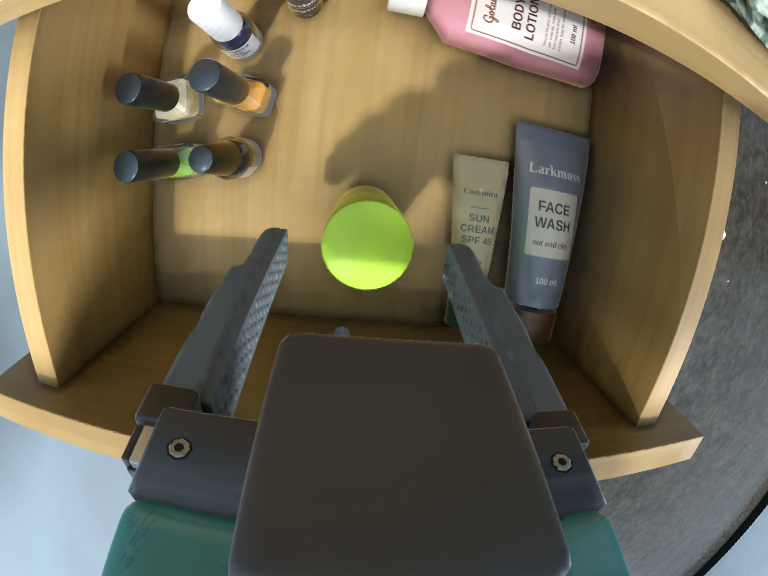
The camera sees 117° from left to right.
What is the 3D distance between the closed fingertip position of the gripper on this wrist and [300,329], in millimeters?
96

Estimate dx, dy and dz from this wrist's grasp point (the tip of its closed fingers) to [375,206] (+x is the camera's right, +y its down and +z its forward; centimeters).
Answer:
(0.4, -1.7, -1.7)

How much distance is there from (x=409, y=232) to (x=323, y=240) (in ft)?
0.118

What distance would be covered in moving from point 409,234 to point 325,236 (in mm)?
35

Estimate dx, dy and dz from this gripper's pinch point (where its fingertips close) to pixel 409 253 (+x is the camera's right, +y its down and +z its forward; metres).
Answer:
(0.018, 0.002, -0.009)

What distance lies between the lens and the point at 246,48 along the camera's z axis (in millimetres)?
180

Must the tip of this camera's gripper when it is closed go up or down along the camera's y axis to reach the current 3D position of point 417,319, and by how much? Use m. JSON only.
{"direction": "down", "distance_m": 0.038}

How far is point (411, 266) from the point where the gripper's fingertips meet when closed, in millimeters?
89

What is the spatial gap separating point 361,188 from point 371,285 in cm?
7.3

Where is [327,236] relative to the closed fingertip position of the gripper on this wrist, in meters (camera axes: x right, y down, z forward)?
(-0.016, -0.005, -0.014)

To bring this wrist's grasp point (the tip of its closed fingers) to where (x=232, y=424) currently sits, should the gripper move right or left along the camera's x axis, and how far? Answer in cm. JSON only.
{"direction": "left", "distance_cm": 1.9}

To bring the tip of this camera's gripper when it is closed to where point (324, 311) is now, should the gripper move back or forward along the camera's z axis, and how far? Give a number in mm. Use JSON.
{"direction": "forward", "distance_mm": 92}

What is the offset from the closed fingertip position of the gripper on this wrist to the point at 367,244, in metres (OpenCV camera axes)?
(0.001, -0.002, -0.012)

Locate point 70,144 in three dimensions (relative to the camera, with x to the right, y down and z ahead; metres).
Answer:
(-0.151, -0.069, 0.128)

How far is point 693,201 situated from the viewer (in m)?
0.135

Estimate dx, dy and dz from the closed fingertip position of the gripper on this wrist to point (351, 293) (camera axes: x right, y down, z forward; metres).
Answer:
(-0.015, 0.020, 0.089)

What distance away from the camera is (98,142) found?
151 millimetres

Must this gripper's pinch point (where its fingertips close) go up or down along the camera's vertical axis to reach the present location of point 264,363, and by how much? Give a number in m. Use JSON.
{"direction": "down", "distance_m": 0.057}

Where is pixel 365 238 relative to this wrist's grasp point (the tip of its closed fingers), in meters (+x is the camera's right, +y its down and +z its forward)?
(0.000, -0.004, -0.013)

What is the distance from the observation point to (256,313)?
0.369 feet
